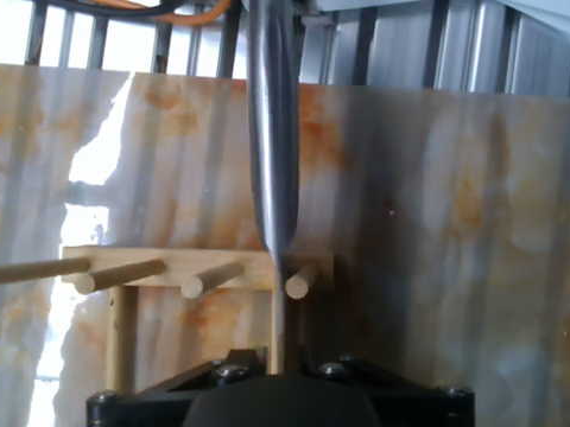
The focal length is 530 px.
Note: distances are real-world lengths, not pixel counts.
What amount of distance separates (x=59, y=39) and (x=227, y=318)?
0.199 metres

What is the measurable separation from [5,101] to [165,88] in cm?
10.2

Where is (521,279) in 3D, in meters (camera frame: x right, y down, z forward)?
(0.131, 0.037, 0.298)

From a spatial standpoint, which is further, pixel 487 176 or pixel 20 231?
pixel 20 231

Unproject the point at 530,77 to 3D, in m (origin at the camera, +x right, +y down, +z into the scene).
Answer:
(0.137, -0.076, 0.300)

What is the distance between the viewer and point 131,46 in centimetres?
32.6

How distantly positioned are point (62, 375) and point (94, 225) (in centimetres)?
9.2

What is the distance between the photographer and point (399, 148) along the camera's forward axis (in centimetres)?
30.7

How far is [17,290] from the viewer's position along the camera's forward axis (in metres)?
0.331

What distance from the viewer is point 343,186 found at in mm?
310

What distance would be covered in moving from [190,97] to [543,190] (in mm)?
209

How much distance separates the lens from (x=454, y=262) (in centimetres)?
30.2

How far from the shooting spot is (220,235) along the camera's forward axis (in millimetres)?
317

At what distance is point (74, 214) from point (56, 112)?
0.209 feet

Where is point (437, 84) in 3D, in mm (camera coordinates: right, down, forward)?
(87, -74, 305)

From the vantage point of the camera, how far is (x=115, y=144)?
32.6cm

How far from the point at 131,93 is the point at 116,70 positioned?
1.7 cm

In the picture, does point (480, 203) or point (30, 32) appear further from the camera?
point (30, 32)

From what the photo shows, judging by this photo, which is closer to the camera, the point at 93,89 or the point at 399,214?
the point at 399,214

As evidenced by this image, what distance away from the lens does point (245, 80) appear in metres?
0.317

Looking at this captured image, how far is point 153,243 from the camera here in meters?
0.322
